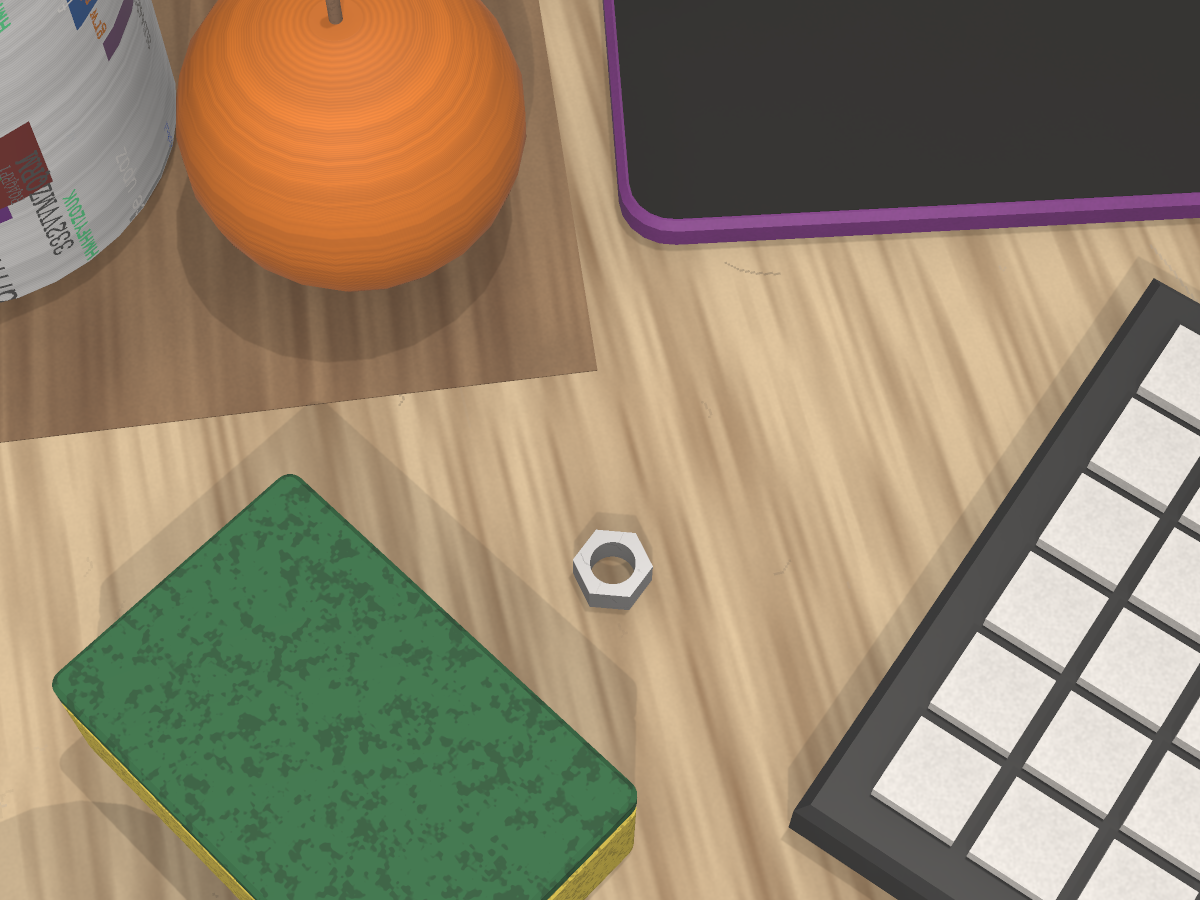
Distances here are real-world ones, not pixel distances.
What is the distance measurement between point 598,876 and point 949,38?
7.54 inches

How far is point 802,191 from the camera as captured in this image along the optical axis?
1.406ft

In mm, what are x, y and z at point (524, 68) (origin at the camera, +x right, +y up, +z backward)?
(-16, 80, -451)

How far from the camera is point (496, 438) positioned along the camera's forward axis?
0.413 meters

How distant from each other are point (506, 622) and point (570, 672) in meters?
0.015

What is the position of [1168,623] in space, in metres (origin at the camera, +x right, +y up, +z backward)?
(0.101, -0.031, -0.381)

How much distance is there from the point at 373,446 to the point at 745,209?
8.8 cm

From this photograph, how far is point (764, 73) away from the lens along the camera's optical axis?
0.441m

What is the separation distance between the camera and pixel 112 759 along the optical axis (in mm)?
364

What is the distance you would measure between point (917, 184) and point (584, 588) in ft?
0.357

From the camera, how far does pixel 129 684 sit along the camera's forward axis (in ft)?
1.172

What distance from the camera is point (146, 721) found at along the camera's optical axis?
0.354m

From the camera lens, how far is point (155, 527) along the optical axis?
1.326 ft

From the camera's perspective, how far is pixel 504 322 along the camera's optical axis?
42.4 cm

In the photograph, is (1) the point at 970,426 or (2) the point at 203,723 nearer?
(2) the point at 203,723

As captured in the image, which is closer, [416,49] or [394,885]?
[394,885]

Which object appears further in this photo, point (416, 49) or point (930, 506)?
point (930, 506)

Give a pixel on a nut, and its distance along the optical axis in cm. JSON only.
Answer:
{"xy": [612, 548], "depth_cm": 39.9}
